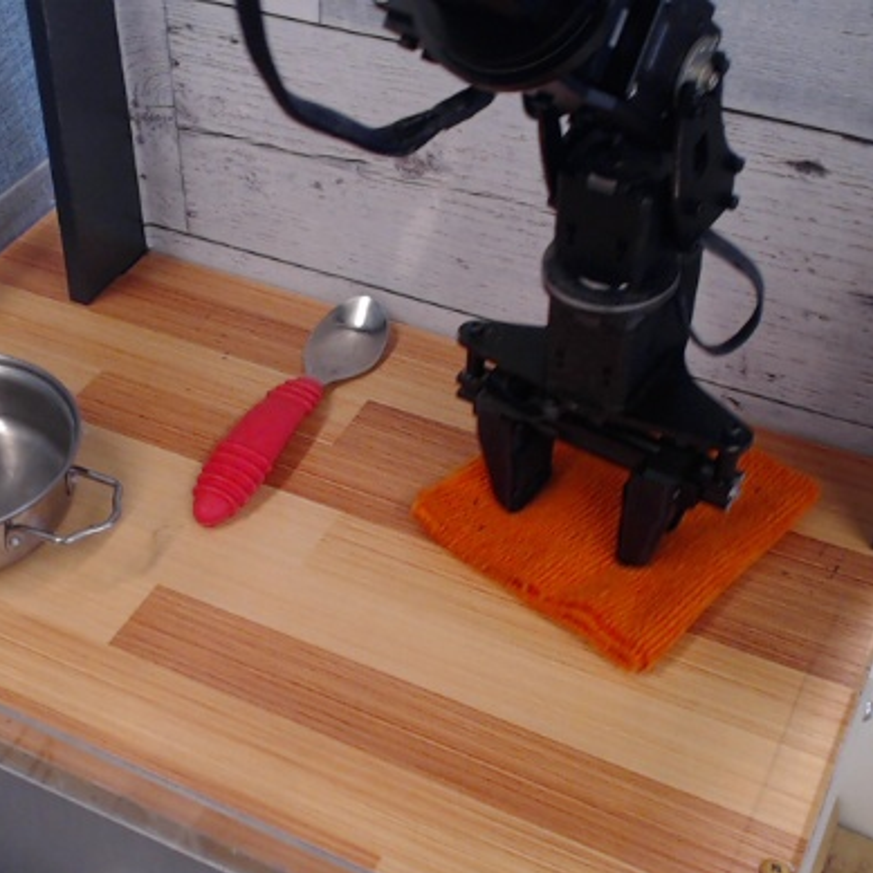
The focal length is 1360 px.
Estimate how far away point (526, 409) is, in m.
0.463
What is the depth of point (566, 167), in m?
0.387
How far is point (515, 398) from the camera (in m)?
0.461
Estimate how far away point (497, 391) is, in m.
0.464
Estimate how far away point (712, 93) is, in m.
0.363
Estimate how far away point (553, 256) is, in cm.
41.6
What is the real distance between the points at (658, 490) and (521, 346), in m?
0.069
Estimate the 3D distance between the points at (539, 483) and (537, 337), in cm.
6.1
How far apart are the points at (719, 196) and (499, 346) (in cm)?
9.0
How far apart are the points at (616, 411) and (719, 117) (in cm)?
9.5
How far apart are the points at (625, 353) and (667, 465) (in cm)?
4.2
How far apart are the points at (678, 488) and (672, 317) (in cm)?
5.4
